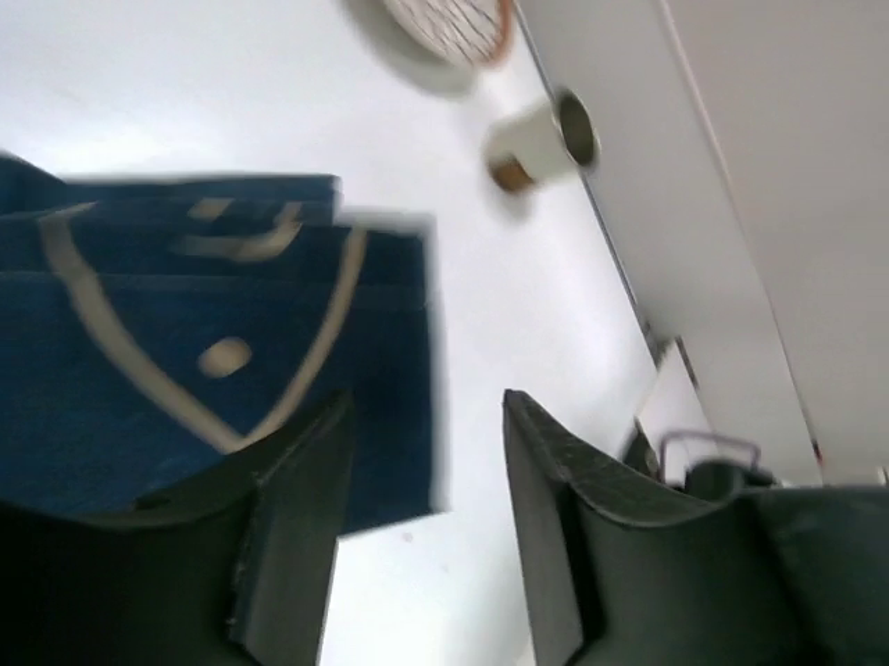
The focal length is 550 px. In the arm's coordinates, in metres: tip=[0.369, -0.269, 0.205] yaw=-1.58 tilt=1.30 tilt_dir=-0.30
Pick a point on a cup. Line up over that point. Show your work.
Cup: pixel (550, 142)
Going straight down, the gripper lands at: (172, 446)
Gap right in the image ~ 0.254 m
Gap up in the image ~ 0.274 m
Image right, in the arm's axes = (cos(yaw), sin(yaw)) = (cos(-1.58), sin(-1.58)) = (-0.009, -1.000)
Image up, in the arm's axes = (-sin(yaw), cos(yaw)) = (1.000, -0.009)
Move = gap right * image right + gap up * image up = 0.254 * (-0.009, -1.000) + 0.274 * (1.000, -0.009) = (0.272, -0.256) m
New position = tip + move = (0.369, -0.269) + (0.272, -0.256) = (0.641, -0.525) m
Distance to move = sqrt(0.272**2 + (-0.256)**2) = 0.374 m
Lined up to begin with (within 0.02 m)? 0.374 >= 0.02, so no
